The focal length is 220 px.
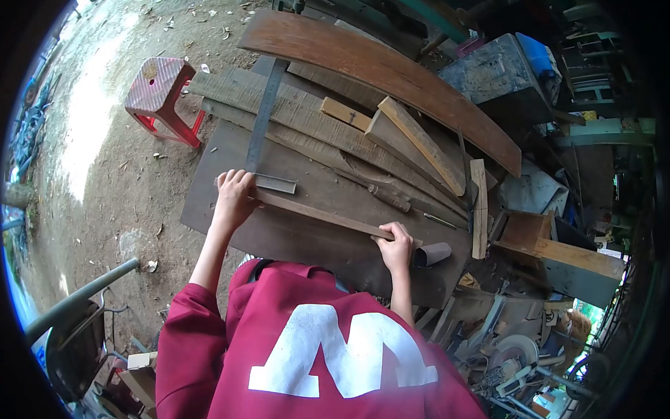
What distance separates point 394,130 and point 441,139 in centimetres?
20.0

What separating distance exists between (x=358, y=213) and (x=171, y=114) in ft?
2.934

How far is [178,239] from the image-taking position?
1097 millimetres

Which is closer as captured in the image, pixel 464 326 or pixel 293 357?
pixel 293 357

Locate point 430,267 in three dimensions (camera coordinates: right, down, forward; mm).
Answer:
(283, 172, 585)

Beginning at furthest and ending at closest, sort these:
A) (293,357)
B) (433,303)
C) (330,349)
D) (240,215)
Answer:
1. (433,303)
2. (240,215)
3. (330,349)
4. (293,357)

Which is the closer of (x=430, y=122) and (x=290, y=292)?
(x=290, y=292)

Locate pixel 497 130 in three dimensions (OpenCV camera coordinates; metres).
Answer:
(0.556, -0.271, 0.558)

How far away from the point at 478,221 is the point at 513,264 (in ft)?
7.231

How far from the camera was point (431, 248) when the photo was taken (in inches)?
22.22

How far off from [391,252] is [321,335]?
27.0 cm

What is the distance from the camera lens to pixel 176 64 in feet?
1.892

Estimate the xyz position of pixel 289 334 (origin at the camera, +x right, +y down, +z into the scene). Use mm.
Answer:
(-43, 117, 177)

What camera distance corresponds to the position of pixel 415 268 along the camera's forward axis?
22.69 inches

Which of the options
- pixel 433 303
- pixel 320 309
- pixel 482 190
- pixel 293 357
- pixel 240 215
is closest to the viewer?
pixel 293 357

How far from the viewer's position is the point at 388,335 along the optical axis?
0.717 ft

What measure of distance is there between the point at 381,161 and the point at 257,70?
0.384m

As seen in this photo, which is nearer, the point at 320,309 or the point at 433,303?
the point at 320,309

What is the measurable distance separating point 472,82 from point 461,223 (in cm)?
101.0

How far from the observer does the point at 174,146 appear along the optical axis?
1031 millimetres

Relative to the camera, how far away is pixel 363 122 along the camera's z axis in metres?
0.473

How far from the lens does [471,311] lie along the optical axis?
96.0 cm

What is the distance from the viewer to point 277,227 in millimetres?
485
